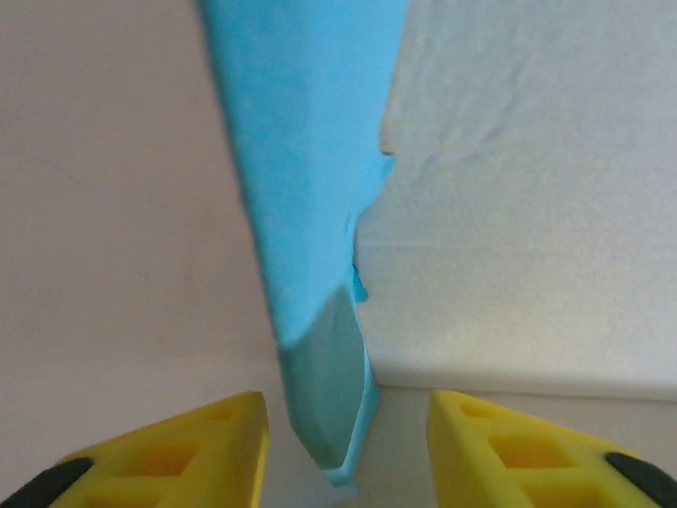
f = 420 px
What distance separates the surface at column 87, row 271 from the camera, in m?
0.128

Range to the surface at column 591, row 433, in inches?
4.6

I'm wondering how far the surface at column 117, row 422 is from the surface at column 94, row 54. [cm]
12.3

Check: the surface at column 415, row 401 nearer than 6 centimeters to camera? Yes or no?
No

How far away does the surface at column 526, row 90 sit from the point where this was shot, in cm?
14.0

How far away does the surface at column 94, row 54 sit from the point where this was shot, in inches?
5.7

